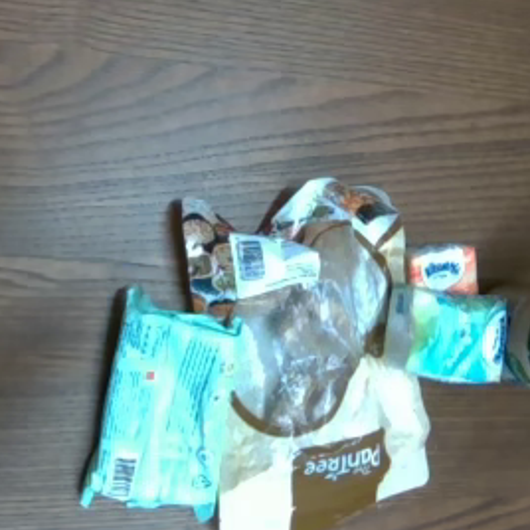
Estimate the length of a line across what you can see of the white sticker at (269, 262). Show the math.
Physical span ≈ 5.0 cm
Edges: (235, 266), (319, 257)
Span in pixels = sqrt((319 - 235)^2 + (266 - 257)^2) = 84 px
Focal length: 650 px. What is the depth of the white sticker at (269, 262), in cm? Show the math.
Distance from the camera = focal length * physical span / span in pixels = 650 * 5.0 / 84 = 38.7 cm
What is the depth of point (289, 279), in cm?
37.1
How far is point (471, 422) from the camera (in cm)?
44.8
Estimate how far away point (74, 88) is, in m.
0.37
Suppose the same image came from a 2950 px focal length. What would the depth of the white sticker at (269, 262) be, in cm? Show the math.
Distance from the camera = focal length * physical span / span in pixels = 2950 * 5.0 / 84 = 175.6 cm
